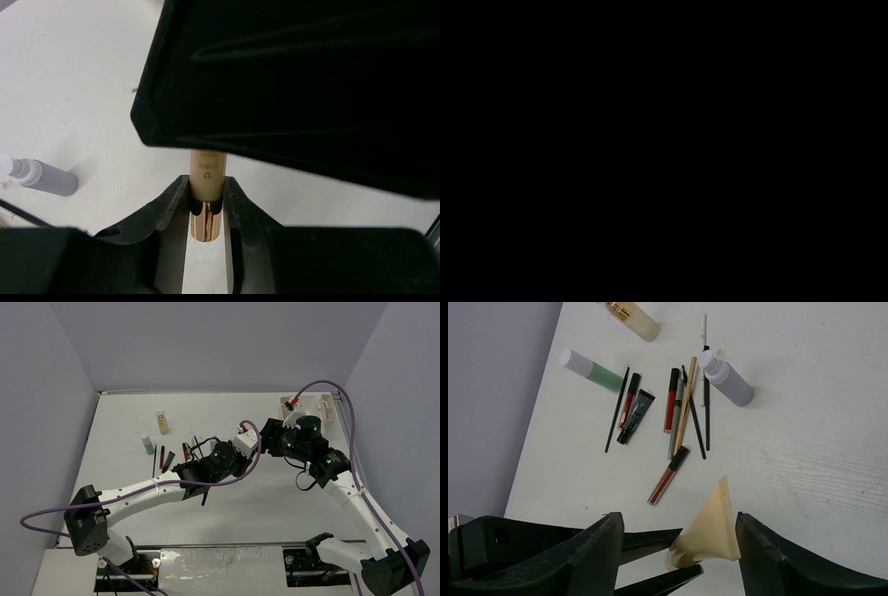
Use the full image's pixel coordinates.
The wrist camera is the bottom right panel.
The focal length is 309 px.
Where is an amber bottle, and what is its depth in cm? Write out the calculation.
Position in the image: (632, 315)
Endpoints: (624, 325), (639, 308)
Span in the image = sqrt((639 - 624)^2 + (325 - 308)^2) = 23 px
Physical span: about 3.4 cm
Depth = focal length * physical span / span in the image = 309 * 3.4 / 23 = 45.7 cm
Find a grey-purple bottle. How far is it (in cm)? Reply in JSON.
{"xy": [728, 379], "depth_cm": 36.0}
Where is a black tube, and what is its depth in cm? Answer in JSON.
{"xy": [638, 414], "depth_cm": 51.7}
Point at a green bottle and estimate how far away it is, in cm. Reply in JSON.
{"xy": [595, 369], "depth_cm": 50.6}
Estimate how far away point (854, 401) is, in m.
0.341
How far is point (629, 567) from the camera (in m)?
0.491
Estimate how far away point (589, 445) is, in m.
0.593
